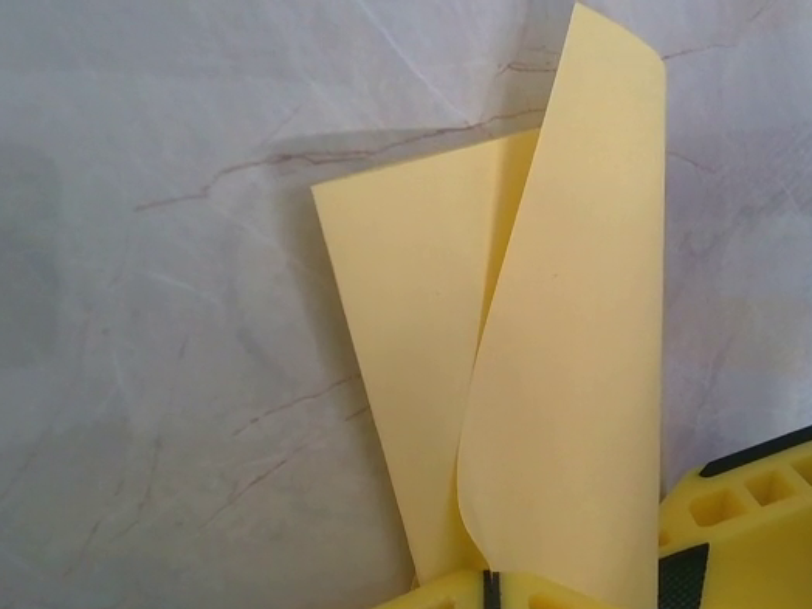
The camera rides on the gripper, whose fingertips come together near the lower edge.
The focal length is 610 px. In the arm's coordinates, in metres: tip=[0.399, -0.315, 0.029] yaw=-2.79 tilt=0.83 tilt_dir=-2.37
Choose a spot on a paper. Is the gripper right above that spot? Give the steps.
Paper: pixel (549, 426)
Spot straight below the gripper: (460, 588)
Error right in the picture ≈ 0.010 m
Error up in the picture ≈ 0.026 m
Picture right, in the arm's axes = (cos(yaw), sin(yaw)) = (cos(-2.79), sin(-2.79)) = (-0.939, -0.344)
Picture up, in the arm's axes = (-sin(yaw), cos(yaw)) = (0.344, -0.939)
Move = error right × picture right + error up × picture up = 0.010 × (-0.939, -0.344) + 0.026 × (0.344, -0.939) = (0.000, -0.028) m
Target = tip + move = (0.399, -0.315) + (0.000, -0.028) = (0.399, -0.343) m
Length of the move = √(0.000² + (-0.028)²) = 0.028 m
Lined up (within 0.02 m)? 0.028 ≥ 0.02, so no
